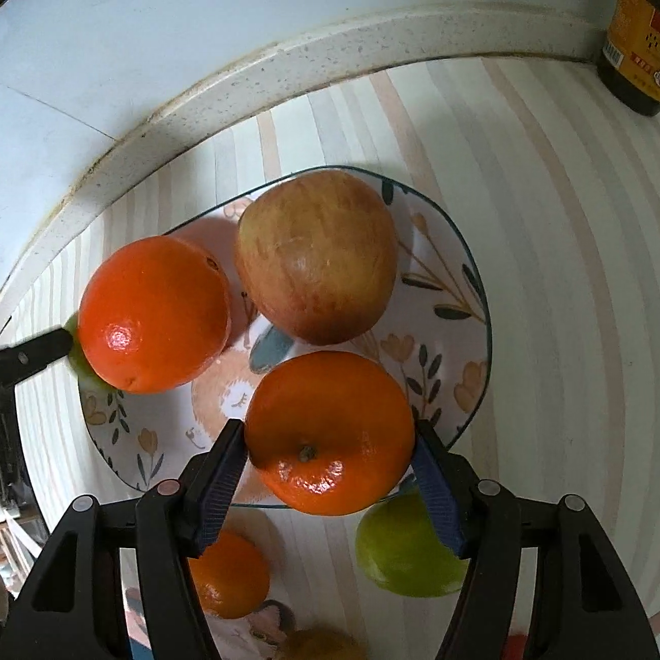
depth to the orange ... 0.091 m.
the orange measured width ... 0.055 m.
